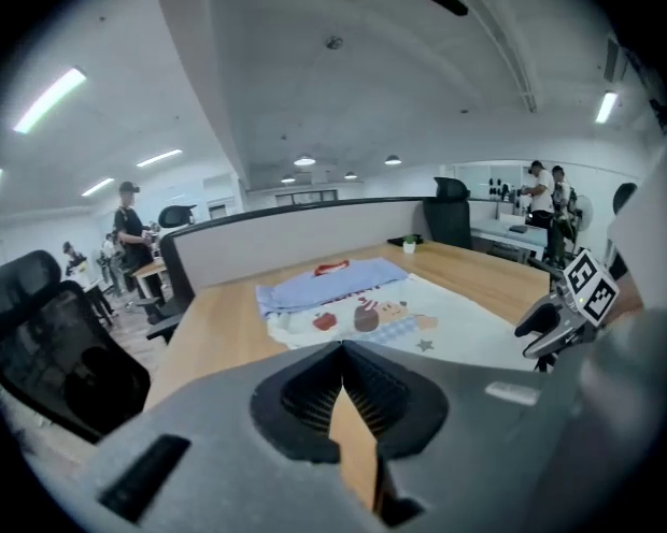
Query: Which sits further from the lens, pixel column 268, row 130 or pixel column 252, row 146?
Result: pixel column 252, row 146
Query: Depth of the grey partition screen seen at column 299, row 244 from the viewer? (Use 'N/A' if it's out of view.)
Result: 73 cm
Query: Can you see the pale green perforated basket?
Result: no
